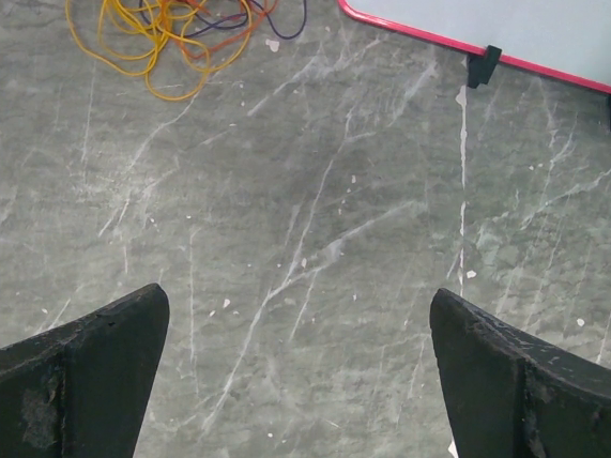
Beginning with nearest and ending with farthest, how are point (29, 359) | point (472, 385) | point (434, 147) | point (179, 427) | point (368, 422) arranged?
point (29, 359)
point (472, 385)
point (179, 427)
point (368, 422)
point (434, 147)

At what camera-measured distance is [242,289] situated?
1.159ft

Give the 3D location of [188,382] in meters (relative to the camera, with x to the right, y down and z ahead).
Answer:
(-0.084, 0.111, 0.333)

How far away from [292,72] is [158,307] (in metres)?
0.30

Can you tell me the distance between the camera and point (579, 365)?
85 mm

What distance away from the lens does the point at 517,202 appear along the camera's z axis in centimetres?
41.2

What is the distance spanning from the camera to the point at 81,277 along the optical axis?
33.5cm

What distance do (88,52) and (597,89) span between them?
44.4 cm

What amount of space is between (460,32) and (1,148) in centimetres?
38.1

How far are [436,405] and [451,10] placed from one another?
331 millimetres

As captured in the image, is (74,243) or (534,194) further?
(534,194)

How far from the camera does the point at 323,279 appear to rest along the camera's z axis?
366mm

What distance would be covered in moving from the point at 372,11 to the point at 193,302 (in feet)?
0.94

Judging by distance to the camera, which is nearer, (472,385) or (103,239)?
(472,385)

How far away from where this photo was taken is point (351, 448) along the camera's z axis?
13.53 inches

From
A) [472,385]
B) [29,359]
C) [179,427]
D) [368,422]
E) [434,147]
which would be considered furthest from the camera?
[434,147]

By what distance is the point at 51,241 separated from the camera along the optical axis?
0.34 metres

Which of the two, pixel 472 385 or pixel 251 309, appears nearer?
pixel 472 385

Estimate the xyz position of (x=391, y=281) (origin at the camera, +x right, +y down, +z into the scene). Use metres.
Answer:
(0.070, 0.043, 0.376)

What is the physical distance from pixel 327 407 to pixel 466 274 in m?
0.16

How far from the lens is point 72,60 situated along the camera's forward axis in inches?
14.41

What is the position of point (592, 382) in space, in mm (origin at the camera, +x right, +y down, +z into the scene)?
(47, 25, 73)

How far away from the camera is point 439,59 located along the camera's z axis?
0.43 metres
